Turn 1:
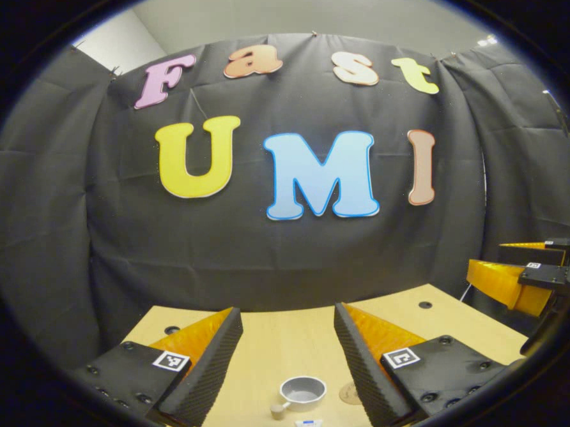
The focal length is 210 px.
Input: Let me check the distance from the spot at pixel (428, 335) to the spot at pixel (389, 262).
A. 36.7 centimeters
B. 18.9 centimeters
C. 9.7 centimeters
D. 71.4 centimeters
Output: A.
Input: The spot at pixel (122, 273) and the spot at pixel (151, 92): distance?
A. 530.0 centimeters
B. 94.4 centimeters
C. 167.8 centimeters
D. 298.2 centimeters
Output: B.
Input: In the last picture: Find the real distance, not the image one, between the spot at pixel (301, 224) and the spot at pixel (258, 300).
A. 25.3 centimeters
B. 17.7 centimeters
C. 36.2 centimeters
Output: C.
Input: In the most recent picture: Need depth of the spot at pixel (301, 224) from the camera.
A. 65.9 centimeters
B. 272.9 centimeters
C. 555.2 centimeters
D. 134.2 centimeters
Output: A.
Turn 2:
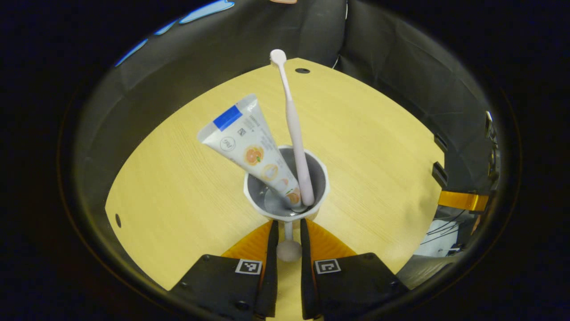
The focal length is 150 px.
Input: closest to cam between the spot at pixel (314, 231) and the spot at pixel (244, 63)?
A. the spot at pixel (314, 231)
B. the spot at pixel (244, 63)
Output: A.
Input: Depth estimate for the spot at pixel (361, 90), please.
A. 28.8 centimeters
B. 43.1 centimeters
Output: B.
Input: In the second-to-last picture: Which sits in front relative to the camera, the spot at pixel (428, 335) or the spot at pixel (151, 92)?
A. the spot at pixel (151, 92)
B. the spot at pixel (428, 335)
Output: B.
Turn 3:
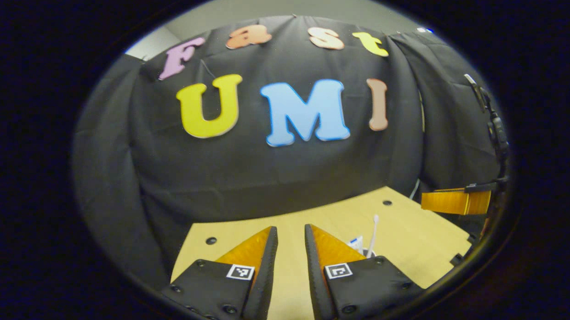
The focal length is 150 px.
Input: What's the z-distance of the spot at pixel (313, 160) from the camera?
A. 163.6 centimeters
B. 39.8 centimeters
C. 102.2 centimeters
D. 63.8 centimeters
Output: D.
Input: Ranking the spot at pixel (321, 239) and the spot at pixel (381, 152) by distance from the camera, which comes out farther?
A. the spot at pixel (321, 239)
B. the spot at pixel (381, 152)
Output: B.
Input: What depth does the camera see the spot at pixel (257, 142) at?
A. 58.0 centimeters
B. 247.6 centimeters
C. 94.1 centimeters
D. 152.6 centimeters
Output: A.
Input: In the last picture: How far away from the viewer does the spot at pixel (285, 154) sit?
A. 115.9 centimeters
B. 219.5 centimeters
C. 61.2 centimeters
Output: C.
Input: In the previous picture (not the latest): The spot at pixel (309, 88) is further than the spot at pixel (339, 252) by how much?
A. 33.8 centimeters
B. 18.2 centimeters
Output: A.
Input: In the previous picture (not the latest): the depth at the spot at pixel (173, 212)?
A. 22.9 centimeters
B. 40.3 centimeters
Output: A.
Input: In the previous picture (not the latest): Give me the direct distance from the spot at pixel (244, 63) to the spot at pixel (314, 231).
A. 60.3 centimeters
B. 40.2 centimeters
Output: A.
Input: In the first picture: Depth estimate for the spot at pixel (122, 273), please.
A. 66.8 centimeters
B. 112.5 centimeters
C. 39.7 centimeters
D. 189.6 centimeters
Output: A.
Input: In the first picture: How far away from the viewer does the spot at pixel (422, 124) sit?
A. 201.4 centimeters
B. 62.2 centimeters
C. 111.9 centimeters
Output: B.
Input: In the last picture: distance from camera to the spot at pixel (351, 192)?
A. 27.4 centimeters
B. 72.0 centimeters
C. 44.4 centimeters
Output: B.
